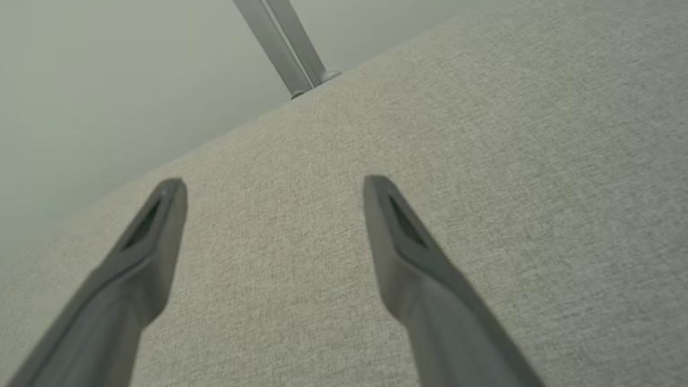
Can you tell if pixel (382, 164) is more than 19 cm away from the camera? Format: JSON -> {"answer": true}
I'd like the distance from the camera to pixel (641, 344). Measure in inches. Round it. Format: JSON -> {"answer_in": 7}
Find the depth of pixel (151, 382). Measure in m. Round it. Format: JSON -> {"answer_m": 0.26}
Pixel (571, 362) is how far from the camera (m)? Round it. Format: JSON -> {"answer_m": 0.19}
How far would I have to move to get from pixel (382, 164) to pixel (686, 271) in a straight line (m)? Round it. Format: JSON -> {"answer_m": 0.16}
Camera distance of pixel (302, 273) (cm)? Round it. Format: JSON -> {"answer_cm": 27}
